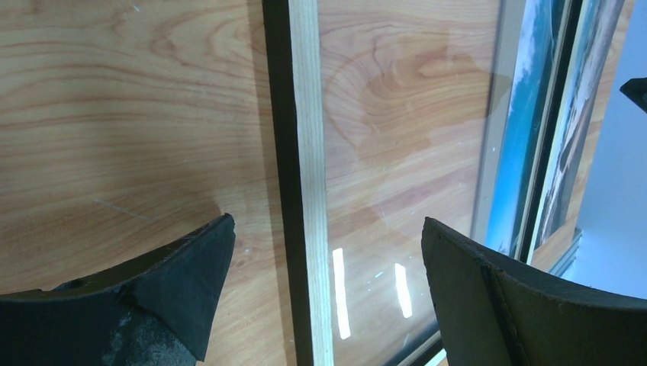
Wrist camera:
Q1. depth of point (x=356, y=177)
I need it in inches. Format: JSON
A1. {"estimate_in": 8.1}

Q2. What is the depth value of point (x=504, y=194)? I need it in inches. Format: JSON
A2. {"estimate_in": 14.0}

Q3. Estimate the camera's range to point (x=223, y=214). I need it in inches. Format: JSON
A3. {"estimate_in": 5.8}

